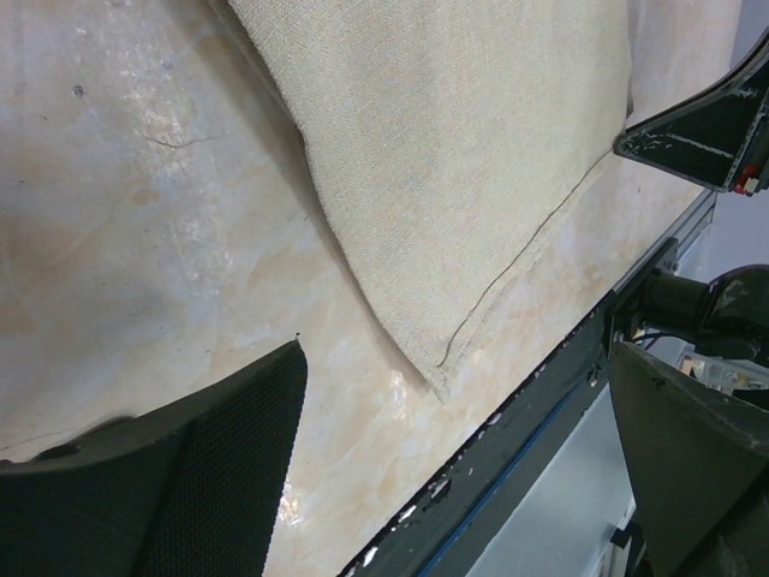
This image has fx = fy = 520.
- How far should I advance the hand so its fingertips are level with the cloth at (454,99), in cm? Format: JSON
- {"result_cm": 13.7}
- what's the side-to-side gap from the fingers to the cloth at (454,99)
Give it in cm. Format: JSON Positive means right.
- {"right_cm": -0.2}
